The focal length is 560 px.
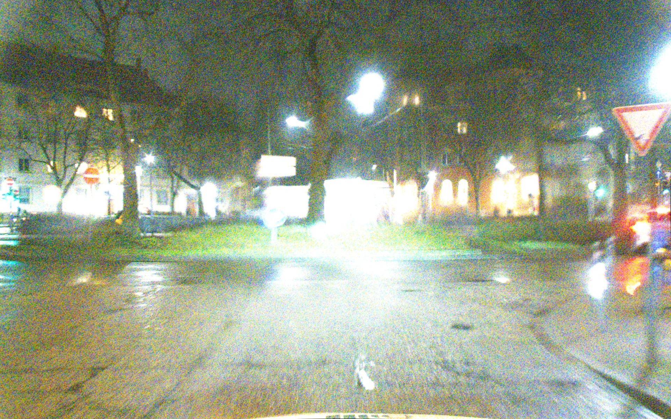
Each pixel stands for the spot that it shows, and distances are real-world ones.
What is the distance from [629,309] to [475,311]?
7.31 feet

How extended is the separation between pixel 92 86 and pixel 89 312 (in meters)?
14.0

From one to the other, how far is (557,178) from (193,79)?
58154mm

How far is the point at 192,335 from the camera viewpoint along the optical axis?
6857mm

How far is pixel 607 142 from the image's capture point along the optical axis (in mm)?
8807

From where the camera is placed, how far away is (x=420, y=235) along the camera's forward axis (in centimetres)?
1799

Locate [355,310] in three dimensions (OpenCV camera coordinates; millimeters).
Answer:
(223, 1497, 8485)

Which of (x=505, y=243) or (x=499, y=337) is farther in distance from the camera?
(x=505, y=243)

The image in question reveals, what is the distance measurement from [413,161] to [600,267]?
162 feet

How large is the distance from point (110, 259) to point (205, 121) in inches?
247

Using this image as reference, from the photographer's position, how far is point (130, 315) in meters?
8.19

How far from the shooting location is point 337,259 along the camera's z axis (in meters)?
17.0

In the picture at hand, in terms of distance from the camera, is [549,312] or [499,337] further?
[549,312]

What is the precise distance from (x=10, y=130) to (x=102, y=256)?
46.1m

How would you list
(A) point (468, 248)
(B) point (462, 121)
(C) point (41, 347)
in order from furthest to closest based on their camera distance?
(B) point (462, 121)
(A) point (468, 248)
(C) point (41, 347)

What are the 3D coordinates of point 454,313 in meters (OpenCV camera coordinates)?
(1.65, 1.49, 8.20)

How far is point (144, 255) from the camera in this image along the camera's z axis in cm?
1784

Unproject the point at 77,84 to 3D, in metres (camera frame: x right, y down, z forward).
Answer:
(-9.60, -4.21, 20.53)

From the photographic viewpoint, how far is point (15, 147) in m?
56.4

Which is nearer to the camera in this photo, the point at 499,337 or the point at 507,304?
the point at 499,337

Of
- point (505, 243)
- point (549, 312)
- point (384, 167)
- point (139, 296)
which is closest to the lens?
point (549, 312)

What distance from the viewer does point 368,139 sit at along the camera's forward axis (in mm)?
21879

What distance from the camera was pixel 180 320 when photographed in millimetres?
7783
